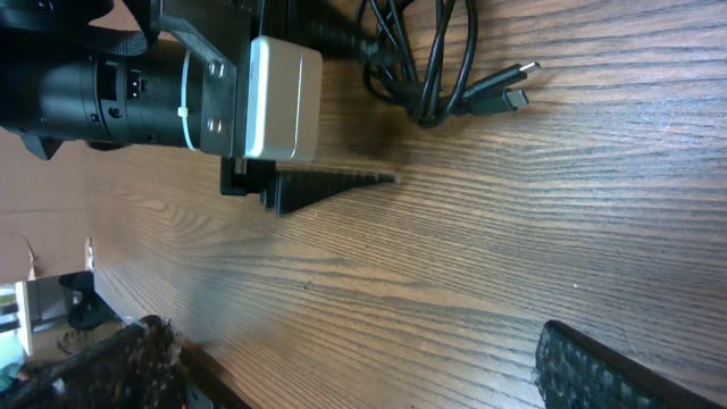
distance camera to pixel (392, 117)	25 cm
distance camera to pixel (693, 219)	15 cm
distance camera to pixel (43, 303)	282 cm
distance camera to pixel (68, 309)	293 cm
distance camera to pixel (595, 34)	17 cm
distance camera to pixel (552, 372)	9 cm
